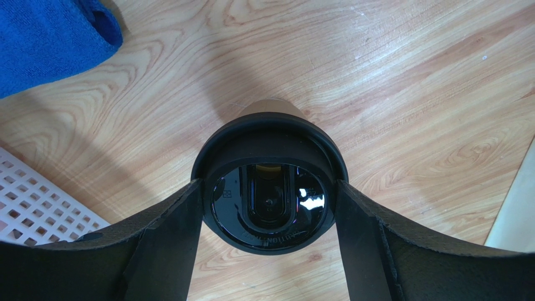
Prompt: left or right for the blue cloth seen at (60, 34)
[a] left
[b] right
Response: a

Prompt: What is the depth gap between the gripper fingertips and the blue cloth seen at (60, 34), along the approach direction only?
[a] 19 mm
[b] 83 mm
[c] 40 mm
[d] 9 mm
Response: b

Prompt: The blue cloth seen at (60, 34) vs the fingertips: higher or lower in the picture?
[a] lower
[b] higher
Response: b

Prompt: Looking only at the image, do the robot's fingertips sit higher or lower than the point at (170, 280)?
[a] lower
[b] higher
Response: b

